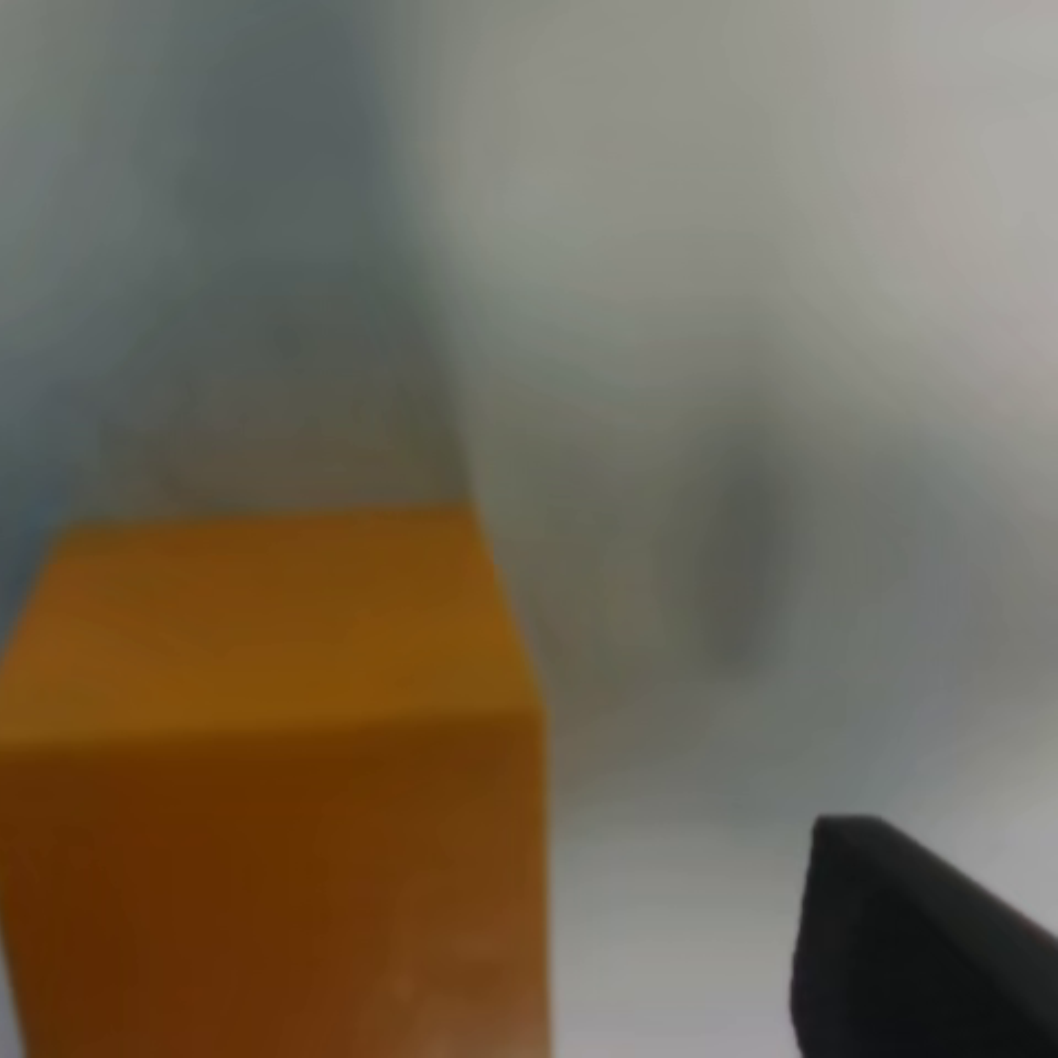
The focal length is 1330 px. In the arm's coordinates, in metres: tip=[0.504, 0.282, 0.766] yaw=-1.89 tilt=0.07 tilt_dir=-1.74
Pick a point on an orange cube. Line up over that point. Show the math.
Orange cube: pixel (267, 772)
Going straight down, the gripper lands at: (401, 863)
Offset right in the picture ≈ -0.012 m
Offset up in the picture ≈ 0.020 m
Picture right, in the arm's axes = (cos(yaw), sin(yaw)) = (cos(-1.89), sin(-1.89)) = (-0.314, -0.949)
Picture up, in the arm's axes = (-sin(yaw), cos(yaw)) = (0.949, -0.314)
Move = offset right · picture right + offset up · picture up = -0.012 · (-0.314, -0.949) + 0.020 · (0.949, -0.314) = (0.023, 0.005) m
Target = tip + move = (0.504, 0.282) + (0.023, 0.005) = (0.527, 0.287) m
Length of the move = √(0.023² + 0.005²) = 0.024 m
Lined up to begin with (within 0.02 m)? 0.024 ≥ 0.02, so no
